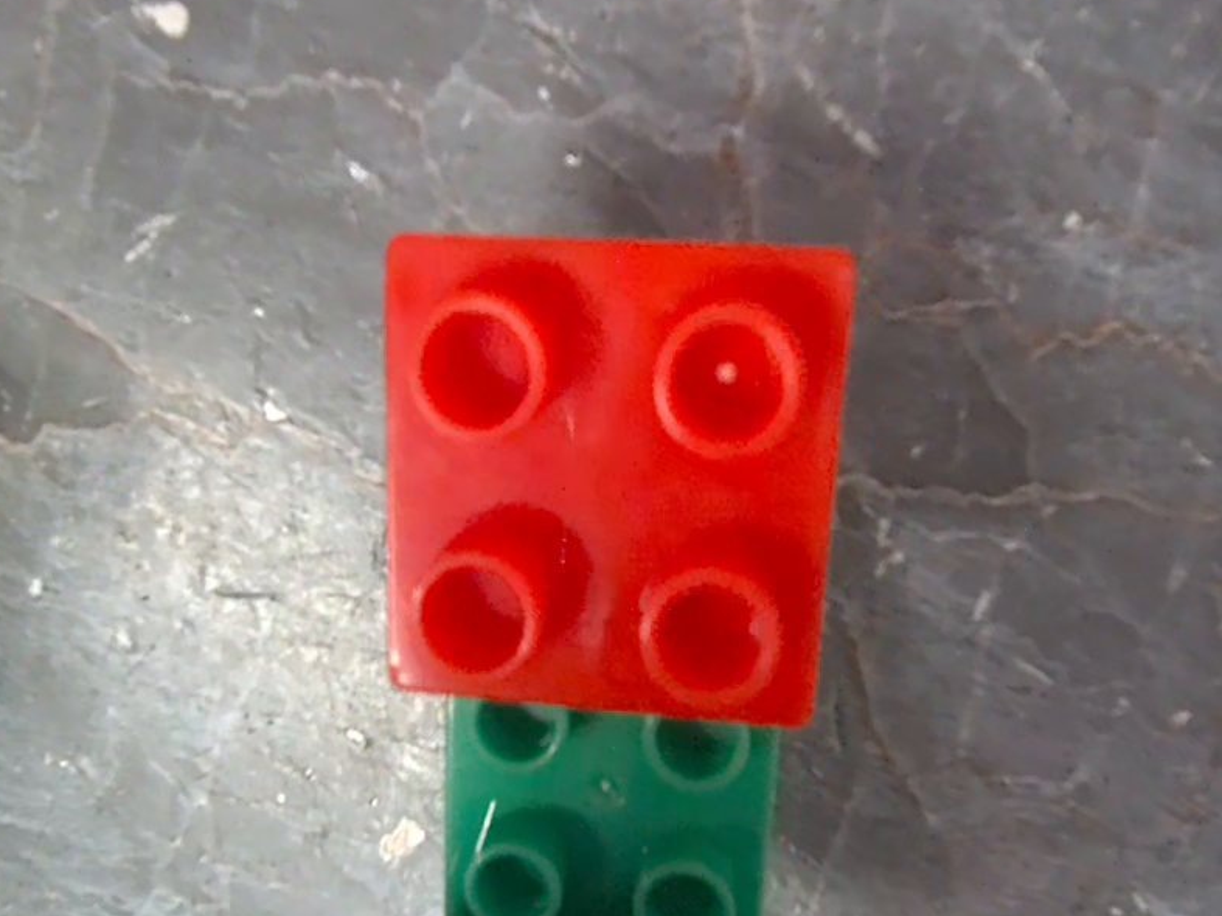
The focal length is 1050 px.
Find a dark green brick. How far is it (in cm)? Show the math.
Pixel: (603, 815)
Edge pixels: (446, 814), (766, 845)
Size in pixels = √((766 - 446)² + (845 - 814)²) = 321 px
True size ≈ 3.0 cm
Distance from the camera = focal length · true size / size in pixels = 1050 · 3.0 / 321 = 9.8 cm
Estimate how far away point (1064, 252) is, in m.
0.10
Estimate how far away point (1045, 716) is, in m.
0.11
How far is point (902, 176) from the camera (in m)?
0.10
